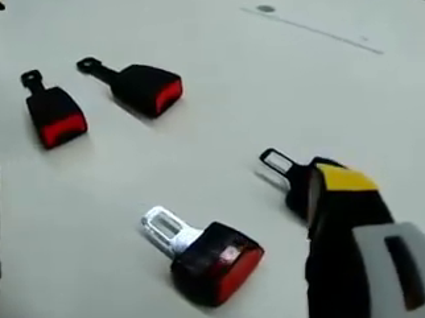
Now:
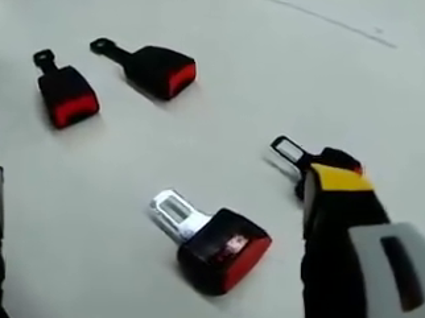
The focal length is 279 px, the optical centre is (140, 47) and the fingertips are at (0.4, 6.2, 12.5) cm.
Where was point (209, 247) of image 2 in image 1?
[201, 260]
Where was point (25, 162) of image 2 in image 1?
[16, 182]
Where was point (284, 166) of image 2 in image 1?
[273, 178]
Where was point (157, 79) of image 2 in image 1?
[144, 97]
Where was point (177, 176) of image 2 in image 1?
[166, 192]
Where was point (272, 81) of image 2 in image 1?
[258, 94]
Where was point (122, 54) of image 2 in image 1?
[108, 73]
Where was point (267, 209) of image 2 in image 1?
[258, 220]
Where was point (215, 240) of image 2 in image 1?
[208, 253]
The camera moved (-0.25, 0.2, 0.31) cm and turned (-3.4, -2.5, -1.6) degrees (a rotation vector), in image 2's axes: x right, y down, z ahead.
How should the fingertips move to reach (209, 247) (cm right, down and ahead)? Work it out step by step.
In image 1: (201, 260)
Lens distortion: too large to triangulate
Estimated depth ~ 13.3 cm
Right of the camera ~ 4.1 cm
Down from the camera ~ 12.1 cm
From the fingertips = (right, down, depth) - fingertips = (4.1, 12.1, 13.3) - (0.4, 6.2, 12.5) = (3.7, 5.9, 0.8) cm
Between the fingers? no
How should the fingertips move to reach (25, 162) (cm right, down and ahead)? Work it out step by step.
In image 1: (16, 182)
Lens distortion: too large to triangulate
Estimated depth ~ 22.3 cm
Right of the camera ~ -10.5 cm
Down from the camera ~ 10.5 cm
From the fingertips = (right, down, depth) - fingertips = (-10.5, 10.5, 22.3) - (0.4, 6.2, 12.5) = (-10.9, 4.3, 9.8) cm
Between the fingers? no
